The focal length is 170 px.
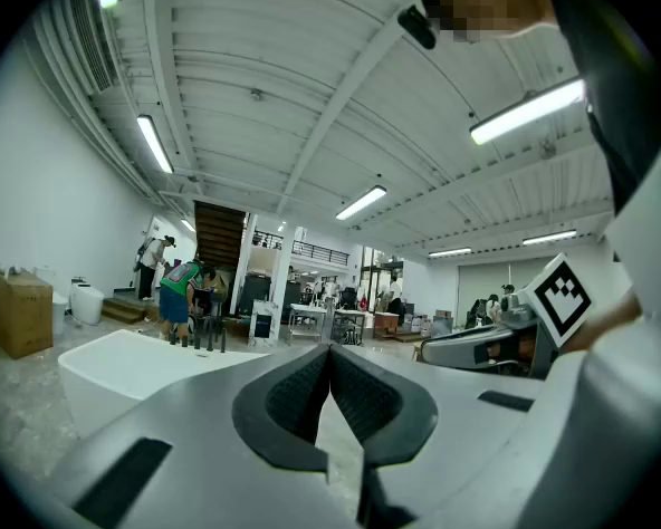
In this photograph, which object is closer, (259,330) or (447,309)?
(259,330)

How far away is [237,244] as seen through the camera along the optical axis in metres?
4.379

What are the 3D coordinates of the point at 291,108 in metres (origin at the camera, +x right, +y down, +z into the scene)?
(-0.380, -1.584, 1.323)

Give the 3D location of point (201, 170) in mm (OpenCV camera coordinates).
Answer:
(-2301, -1702, 2336)

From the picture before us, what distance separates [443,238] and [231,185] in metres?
5.088

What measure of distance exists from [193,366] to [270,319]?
2173mm

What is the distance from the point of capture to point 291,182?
2412mm

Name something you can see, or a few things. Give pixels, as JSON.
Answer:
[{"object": "tub", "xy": [133, 366]}]

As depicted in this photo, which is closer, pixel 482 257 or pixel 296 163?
pixel 296 163

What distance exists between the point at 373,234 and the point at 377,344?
2.953 metres

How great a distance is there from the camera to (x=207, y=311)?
2973mm

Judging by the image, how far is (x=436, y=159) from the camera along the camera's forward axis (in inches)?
66.20

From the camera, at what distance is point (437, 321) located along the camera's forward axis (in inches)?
195.92

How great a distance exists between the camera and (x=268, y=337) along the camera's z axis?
9.355 ft

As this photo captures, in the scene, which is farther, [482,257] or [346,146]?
[482,257]

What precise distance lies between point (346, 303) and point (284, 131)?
4.720 meters

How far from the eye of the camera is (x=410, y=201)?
2670 mm

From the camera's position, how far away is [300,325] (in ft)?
13.186
